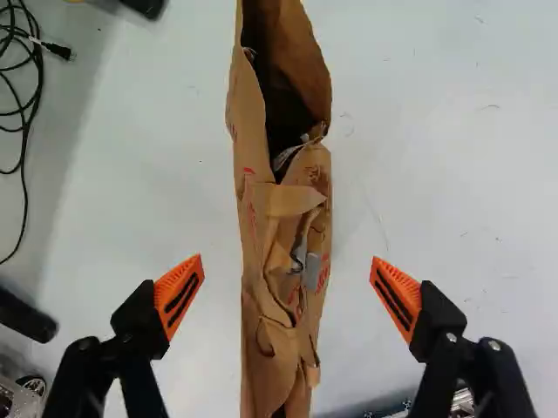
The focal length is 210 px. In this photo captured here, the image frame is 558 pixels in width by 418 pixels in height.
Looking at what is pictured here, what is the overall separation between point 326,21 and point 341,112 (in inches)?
6.50

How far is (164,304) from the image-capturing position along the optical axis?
12.2 centimetres

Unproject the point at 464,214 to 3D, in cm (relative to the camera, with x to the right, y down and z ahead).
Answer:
(37.2, -0.8, 42.8)

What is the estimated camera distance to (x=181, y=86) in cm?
42.0

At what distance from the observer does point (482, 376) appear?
97 mm

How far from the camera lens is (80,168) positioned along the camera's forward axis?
0.475 m

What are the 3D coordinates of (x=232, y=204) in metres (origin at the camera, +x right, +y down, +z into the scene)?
(-0.121, -0.031, 0.462)

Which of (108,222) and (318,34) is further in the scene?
(108,222)

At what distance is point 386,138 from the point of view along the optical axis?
16.17 inches

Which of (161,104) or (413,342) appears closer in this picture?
(413,342)

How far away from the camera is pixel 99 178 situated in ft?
1.562

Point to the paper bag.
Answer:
(281,225)

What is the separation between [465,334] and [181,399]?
2.540 ft

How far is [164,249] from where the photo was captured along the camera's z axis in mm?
498

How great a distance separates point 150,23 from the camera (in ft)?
1.312

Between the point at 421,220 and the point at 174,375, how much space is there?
0.752 meters

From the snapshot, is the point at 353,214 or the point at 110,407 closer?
the point at 353,214

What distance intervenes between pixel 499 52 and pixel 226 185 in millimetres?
590
